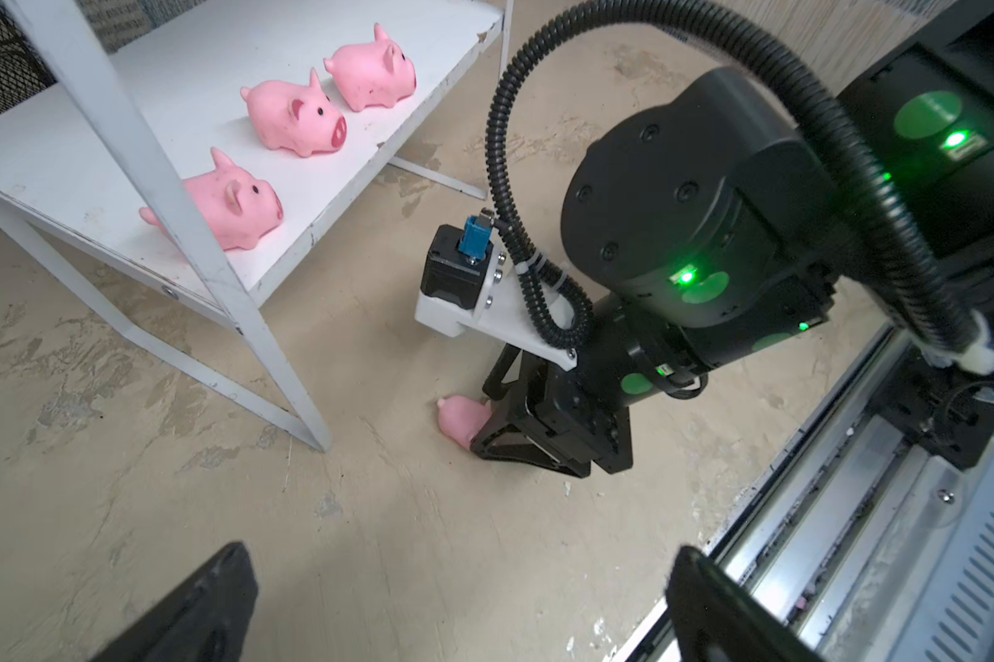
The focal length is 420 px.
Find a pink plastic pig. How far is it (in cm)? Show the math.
Location: (372, 71)
Opposite edges: (341, 94), (402, 53)
Size in the image = √((402 - 341)² + (94 - 53)²) = 73 px
Physical size ≈ 3.9 cm
Depth = focal length · physical size / size in the image = 420 · 3.9 / 73 = 22.4 cm
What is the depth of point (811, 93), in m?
0.105
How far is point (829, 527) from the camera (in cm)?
29.4
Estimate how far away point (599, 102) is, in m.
0.545
